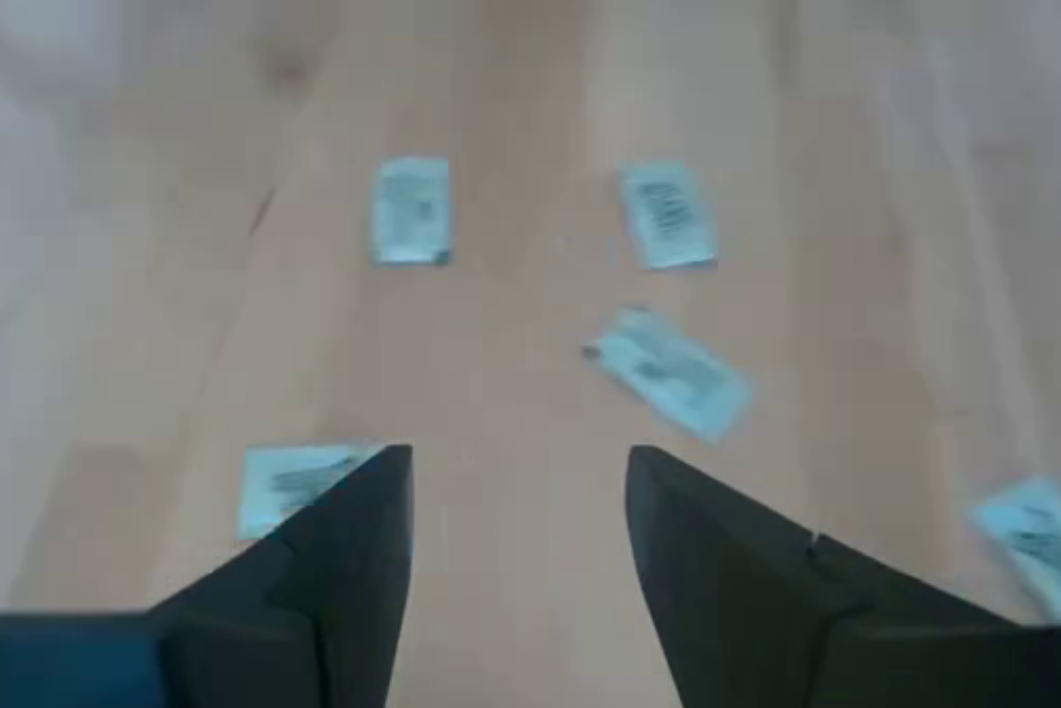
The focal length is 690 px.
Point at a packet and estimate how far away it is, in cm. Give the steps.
Location: (670, 369)
Opposite edges: (607, 327), (736, 419)
Apparent size = sqrt((736 - 607)**2 + (419 - 327)**2) = 158 px
True size ~ 6.3 cm
Depth = focal length * true size / apparent size = 690 * 6.3 / 158 = 27.5 cm
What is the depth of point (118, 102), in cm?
34.9
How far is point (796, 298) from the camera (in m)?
0.296
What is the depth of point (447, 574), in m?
0.244
